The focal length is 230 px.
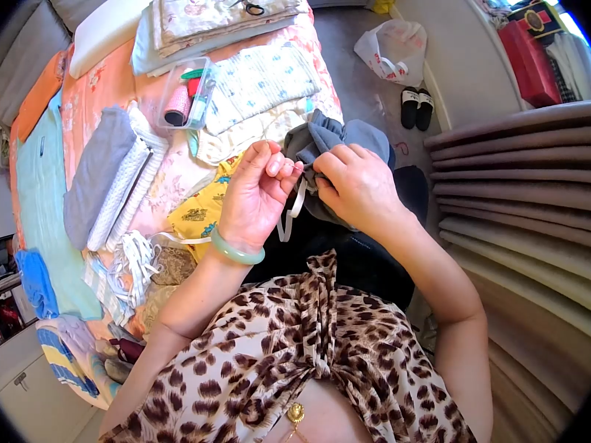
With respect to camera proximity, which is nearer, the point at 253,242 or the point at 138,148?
the point at 253,242

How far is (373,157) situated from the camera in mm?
265

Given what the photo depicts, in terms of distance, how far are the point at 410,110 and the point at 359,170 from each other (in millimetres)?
1008

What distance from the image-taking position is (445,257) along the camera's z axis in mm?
256

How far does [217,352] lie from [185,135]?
0.455m

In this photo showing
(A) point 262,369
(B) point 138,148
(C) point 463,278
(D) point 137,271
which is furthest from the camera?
(D) point 137,271

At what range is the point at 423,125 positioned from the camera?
971 mm

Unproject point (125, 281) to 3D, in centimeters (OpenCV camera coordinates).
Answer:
(-48.0, 17.1, 49.4)

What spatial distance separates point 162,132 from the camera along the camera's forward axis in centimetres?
45.2

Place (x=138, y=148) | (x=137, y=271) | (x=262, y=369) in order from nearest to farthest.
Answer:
(x=262, y=369), (x=138, y=148), (x=137, y=271)

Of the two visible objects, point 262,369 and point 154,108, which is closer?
point 262,369

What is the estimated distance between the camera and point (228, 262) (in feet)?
0.884

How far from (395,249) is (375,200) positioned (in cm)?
7.0

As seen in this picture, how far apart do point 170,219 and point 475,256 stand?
3.497 feet

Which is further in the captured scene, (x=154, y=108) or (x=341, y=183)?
(x=154, y=108)

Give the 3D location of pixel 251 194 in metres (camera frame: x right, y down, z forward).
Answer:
(-0.049, -0.030, 0.253)

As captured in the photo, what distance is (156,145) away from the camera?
1.373 feet

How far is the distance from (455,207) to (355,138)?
0.791 metres

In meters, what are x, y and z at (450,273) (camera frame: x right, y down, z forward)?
(0.208, 0.070, 0.247)

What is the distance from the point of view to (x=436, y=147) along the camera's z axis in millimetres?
934

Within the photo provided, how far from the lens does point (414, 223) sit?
0.260m

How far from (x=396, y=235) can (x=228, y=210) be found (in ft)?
0.664

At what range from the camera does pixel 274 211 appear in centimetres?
28.2
